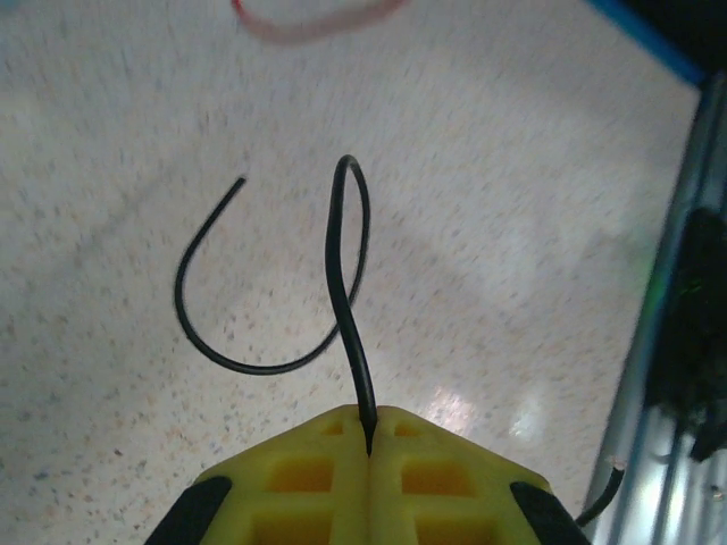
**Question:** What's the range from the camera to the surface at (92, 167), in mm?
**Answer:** Looks like 236 millimeters.

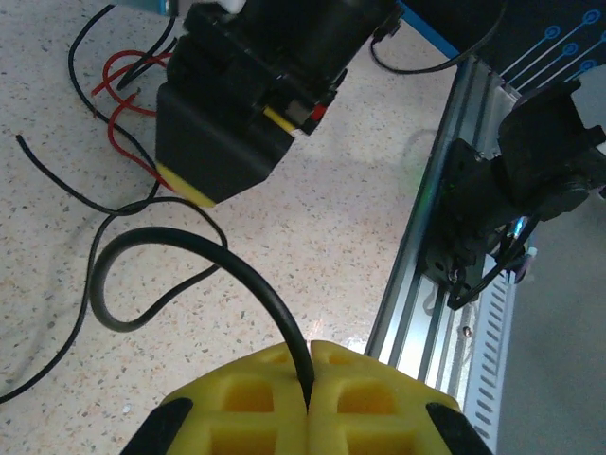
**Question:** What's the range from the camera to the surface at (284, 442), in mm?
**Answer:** Looks like 53 millimeters.

